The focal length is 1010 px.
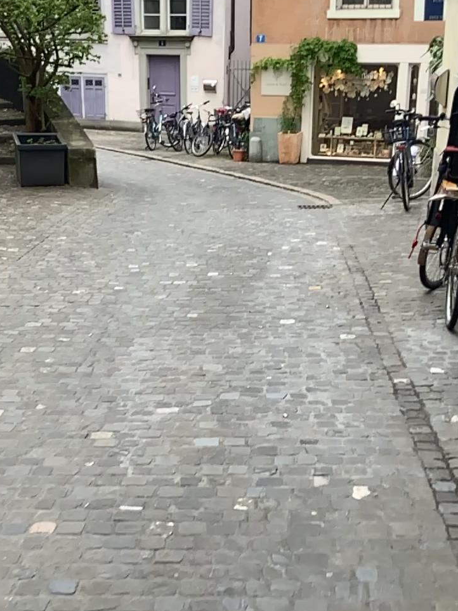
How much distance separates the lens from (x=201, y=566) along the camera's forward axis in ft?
10.3

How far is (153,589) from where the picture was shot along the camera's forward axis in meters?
2.99

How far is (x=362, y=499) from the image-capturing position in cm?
359

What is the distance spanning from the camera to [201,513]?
349 centimetres

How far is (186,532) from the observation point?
3.35 metres
